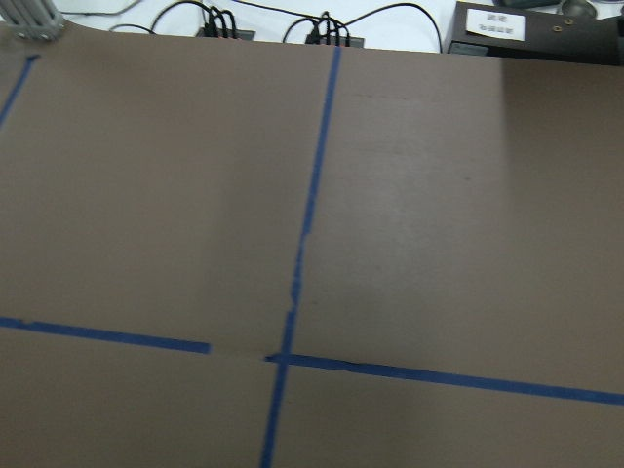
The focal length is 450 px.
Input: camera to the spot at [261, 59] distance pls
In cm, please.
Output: 60 cm.
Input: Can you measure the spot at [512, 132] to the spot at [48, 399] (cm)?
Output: 58 cm.
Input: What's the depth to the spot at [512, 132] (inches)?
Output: 21 in.
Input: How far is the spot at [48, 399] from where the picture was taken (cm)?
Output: 44 cm.
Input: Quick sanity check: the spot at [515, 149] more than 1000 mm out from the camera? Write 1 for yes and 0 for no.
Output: 0
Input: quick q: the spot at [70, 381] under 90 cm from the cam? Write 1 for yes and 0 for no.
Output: 1
